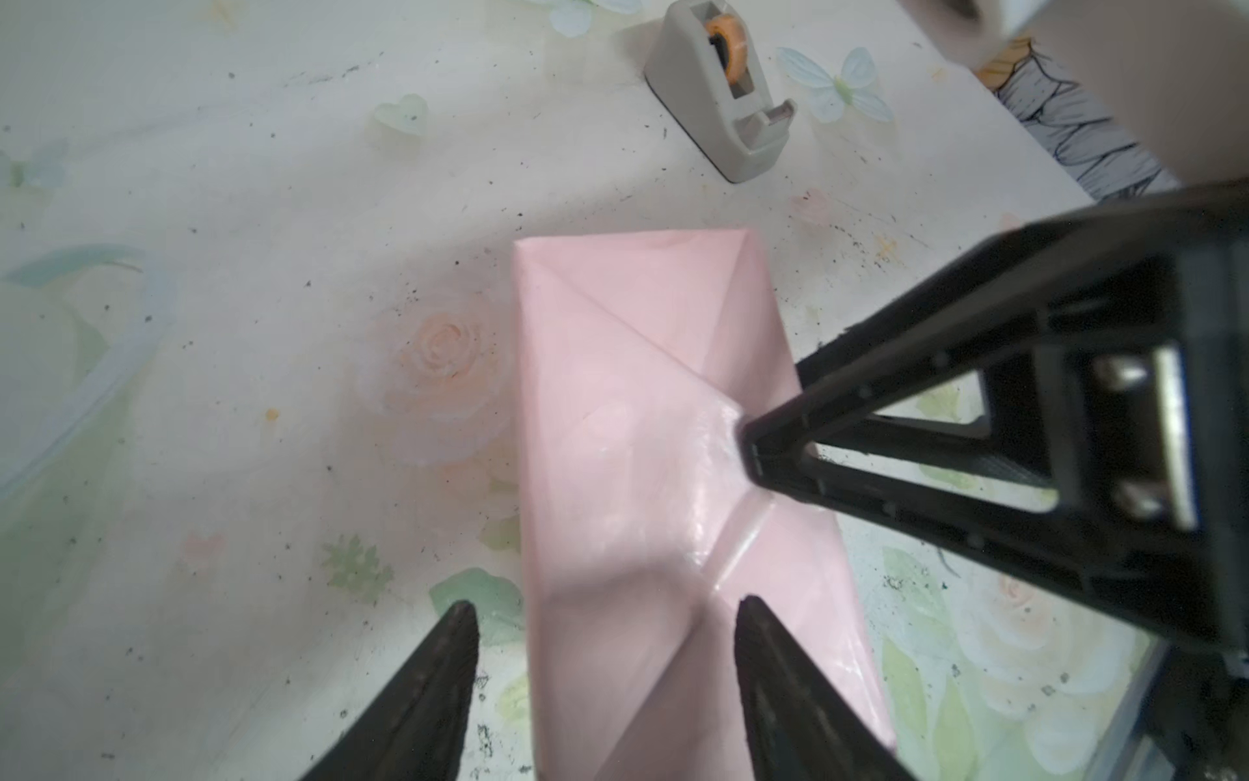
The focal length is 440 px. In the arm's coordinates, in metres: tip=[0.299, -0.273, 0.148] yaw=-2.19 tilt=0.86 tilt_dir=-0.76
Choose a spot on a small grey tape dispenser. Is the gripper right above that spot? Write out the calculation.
Small grey tape dispenser: pixel (726, 95)
Going straight down, the gripper lands at: (600, 625)
Gap right in the image ≈ 0.103 m
Gap up in the image ≈ 0.297 m
Image right, in the arm's axes = (cos(yaw), sin(yaw)) = (cos(-2.19), sin(-2.19)) = (-0.580, -0.814)
Image up, in the arm's axes = (-sin(yaw), cos(yaw)) = (0.814, -0.580)
Move = gap right × image right + gap up × image up = 0.103 × (-0.580, -0.814) + 0.297 × (0.814, -0.580) = (0.182, -0.256) m
Goal = tip + move = (0.299, -0.273) + (0.182, -0.256) = (0.481, -0.529) m
Length of the move = √(0.182² + (-0.256)²) = 0.314 m
Lined up (within 0.02 m)? 0.314 ≥ 0.02, so no
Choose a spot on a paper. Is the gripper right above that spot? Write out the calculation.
Paper: pixel (643, 405)
Going straight down, the gripper lands at: (600, 625)
Gap right in the image ≈ 0.011 m
Gap up in the image ≈ 0.048 m
Image right, in the arm's axes = (cos(yaw), sin(yaw)) = (cos(-2.19), sin(-2.19)) = (-0.580, -0.814)
Image up, in the arm's axes = (-sin(yaw), cos(yaw)) = (0.814, -0.580)
Move = gap right × image right + gap up × image up = 0.011 × (-0.580, -0.814) + 0.048 × (0.814, -0.580) = (0.033, -0.037) m
Goal = tip + move = (0.299, -0.273) + (0.033, -0.037) = (0.332, -0.310) m
Length of the move = √(0.033² + (-0.037)²) = 0.050 m
Lined up (within 0.02 m)? 0.050 ≥ 0.02, so no
